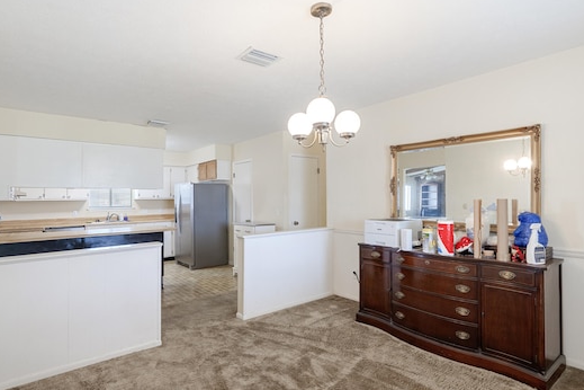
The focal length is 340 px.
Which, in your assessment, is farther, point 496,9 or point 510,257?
point 510,257

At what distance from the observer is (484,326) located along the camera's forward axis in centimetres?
269

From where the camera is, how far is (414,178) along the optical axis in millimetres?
3737

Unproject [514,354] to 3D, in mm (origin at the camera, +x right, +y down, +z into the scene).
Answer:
(1632, 1168, 2529)

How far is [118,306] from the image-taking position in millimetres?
2835

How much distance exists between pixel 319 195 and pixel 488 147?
320cm

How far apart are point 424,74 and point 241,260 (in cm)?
266

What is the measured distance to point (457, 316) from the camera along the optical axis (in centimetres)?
282

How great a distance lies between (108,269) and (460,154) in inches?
135

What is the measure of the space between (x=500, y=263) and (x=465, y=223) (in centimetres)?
75

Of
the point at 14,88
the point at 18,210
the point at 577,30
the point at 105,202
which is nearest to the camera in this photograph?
the point at 577,30

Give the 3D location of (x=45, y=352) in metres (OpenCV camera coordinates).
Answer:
(-1.86, 1.18, 2.49)

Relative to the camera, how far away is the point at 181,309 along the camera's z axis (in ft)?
13.1

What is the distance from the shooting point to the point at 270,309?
3910 millimetres

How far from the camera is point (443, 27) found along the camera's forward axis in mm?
2309

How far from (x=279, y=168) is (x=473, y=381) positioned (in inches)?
154

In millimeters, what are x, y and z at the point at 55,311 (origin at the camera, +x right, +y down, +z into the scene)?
(-1821, 896, 2541)

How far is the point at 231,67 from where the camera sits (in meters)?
2.94

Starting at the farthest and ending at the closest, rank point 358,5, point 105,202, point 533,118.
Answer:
point 105,202, point 533,118, point 358,5

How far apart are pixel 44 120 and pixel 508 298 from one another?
5.68m

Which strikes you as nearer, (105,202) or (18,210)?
(18,210)

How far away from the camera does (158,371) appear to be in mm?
2572

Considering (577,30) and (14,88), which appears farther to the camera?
(14,88)
